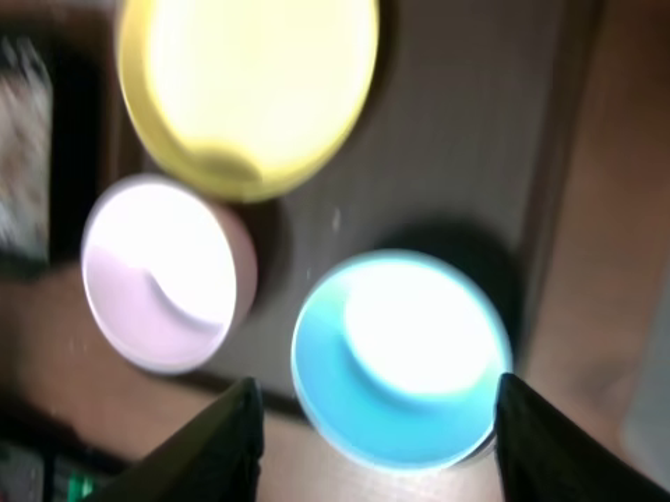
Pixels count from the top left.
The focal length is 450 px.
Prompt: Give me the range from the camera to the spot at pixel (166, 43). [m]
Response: Roughly 0.323 metres.

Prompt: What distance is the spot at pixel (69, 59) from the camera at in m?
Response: Depth: 0.330 metres.

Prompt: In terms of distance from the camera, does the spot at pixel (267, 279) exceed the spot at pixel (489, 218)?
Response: Yep

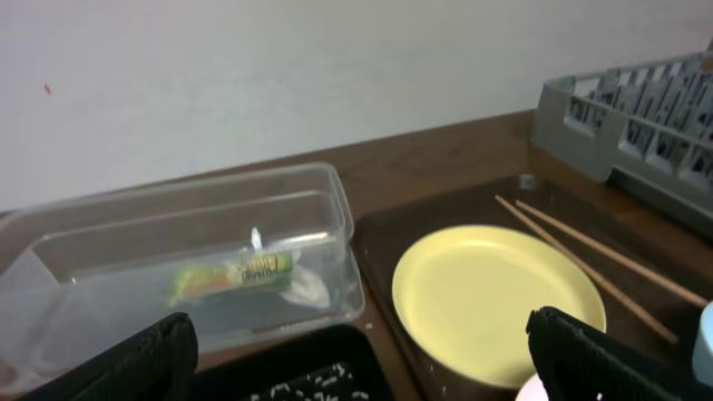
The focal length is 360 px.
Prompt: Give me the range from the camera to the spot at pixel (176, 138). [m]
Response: Roughly 0.557 metres.

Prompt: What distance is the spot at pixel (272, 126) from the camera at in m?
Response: Depth: 0.594 metres.

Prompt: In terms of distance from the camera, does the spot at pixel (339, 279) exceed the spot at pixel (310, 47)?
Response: Nope

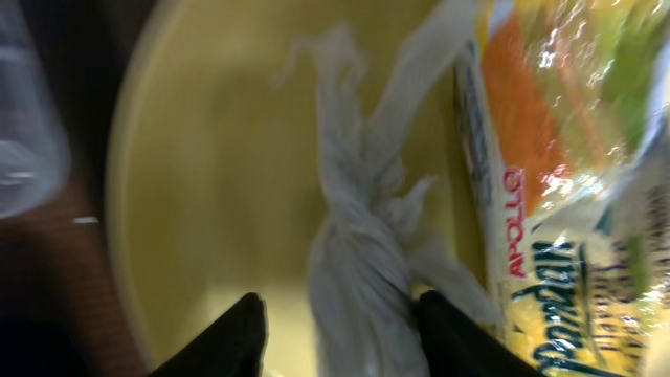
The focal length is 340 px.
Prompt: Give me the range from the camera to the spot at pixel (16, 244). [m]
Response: Roughly 0.105 metres.

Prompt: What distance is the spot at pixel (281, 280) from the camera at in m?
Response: Depth: 0.100 metres.

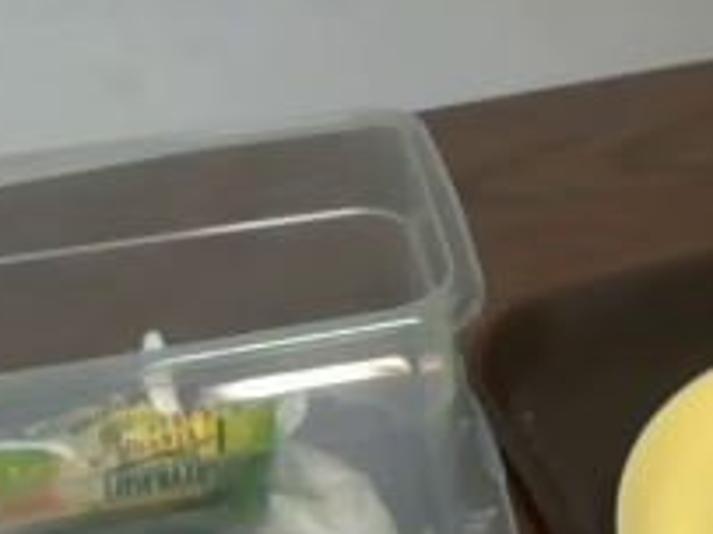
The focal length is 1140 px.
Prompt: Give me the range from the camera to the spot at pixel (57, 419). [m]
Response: Roughly 0.369 metres.

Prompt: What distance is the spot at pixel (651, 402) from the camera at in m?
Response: Depth: 0.378 metres.

